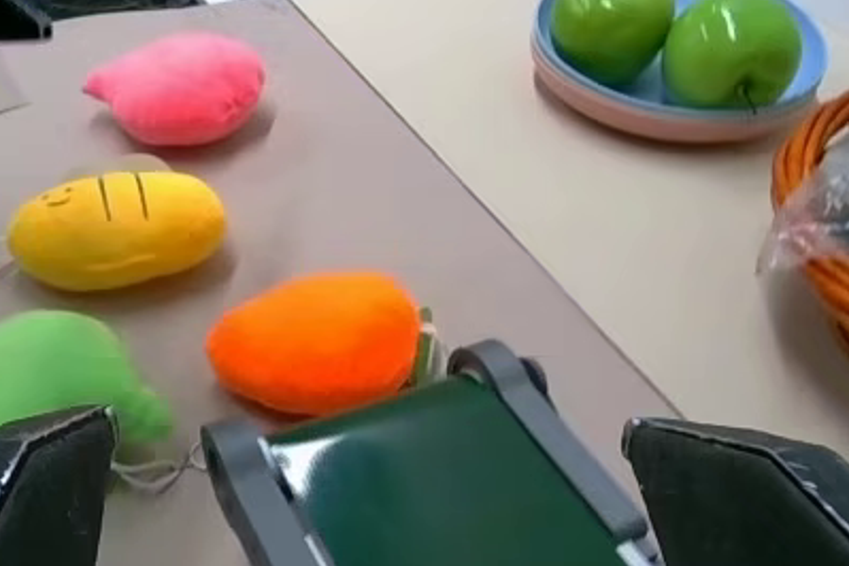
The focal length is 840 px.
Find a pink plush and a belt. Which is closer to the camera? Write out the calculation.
Pink plush: pixel (177, 88), depth ≈ 48.1 cm
Belt: pixel (494, 564), depth ≈ 23.8 cm
Comparison: 23.8 < 48.1
Closer to the camera: belt
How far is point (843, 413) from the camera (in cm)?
36.5
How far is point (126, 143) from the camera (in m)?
0.506
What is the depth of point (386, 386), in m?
0.338
